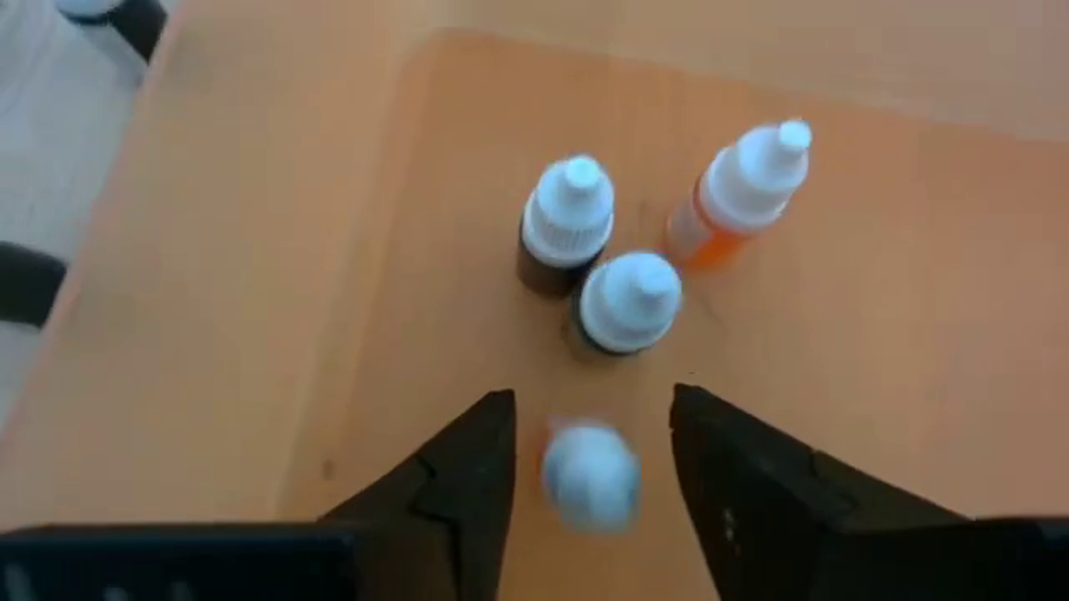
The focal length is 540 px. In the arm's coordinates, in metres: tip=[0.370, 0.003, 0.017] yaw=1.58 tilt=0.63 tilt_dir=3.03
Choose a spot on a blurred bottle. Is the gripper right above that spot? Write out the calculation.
Blurred bottle: pixel (590, 473)
Going straight down, the gripper lands at: (572, 410)
Offset right in the image: about -0.002 m
Offset up in the image: about -0.014 m
Image right, in the arm's axes = (cos(yaw), sin(yaw)) = (cos(1.58), sin(1.58)) = (-0.009, 1.000)
Image up, in the arm's axes = (-sin(yaw), cos(yaw)) = (-1.000, -0.009)
Move = offset right * image right + offset up * image up = -0.002 * (-0.009, 1.000) + (-0.014) * (-1.000, -0.009) = (0.014, -0.002) m
Goal = tip + move = (0.370, 0.003) + (0.014, -0.002) = (0.384, 0.001) m
Distance to move = sqrt(0.014^2 + (-0.002)^2) = 0.014 m
Lined up (within 0.02 m)? 0.014 < 0.02, so yes
